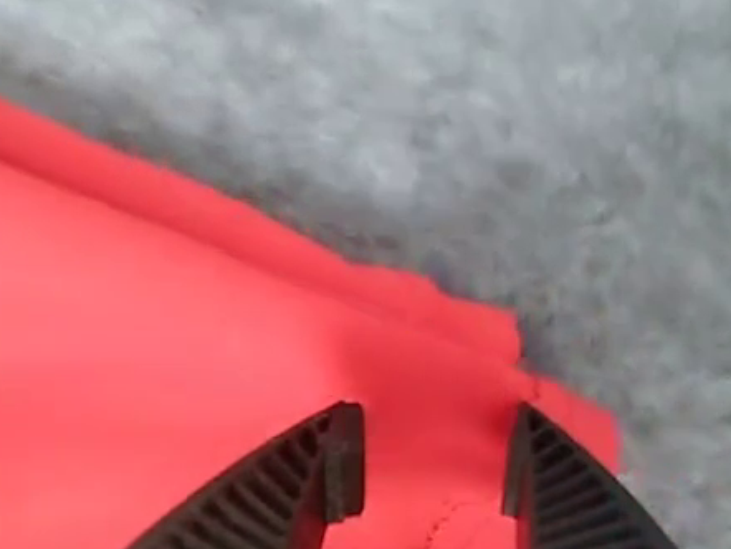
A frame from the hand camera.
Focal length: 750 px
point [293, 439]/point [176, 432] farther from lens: point [176, 432]
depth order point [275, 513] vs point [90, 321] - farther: point [90, 321]
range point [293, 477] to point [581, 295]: 0.07 m
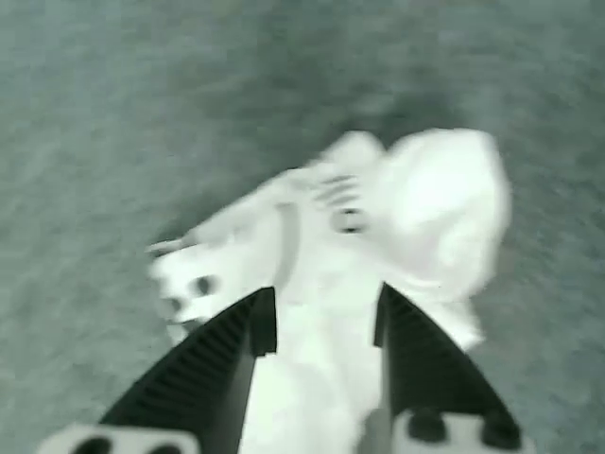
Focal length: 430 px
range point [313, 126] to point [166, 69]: 0.07 m
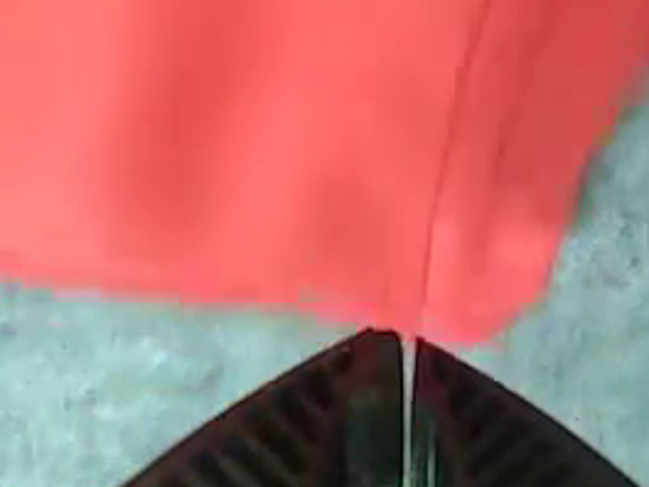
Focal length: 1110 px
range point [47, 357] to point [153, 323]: 0.02 m
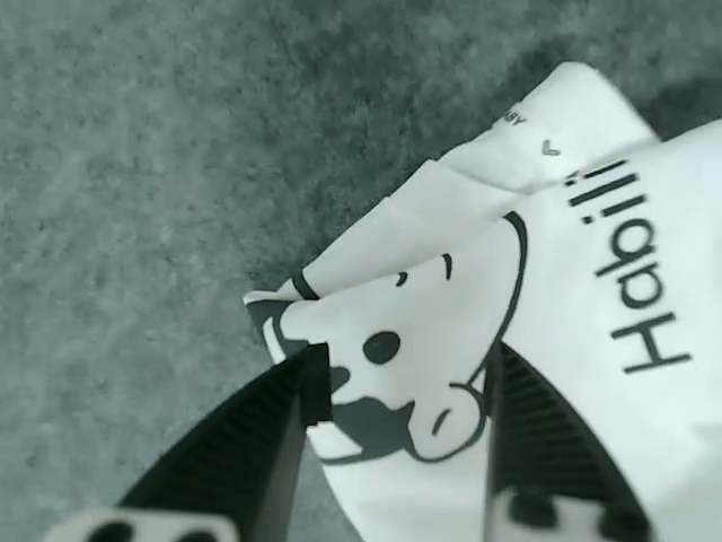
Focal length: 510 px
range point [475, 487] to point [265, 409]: 0.09 m
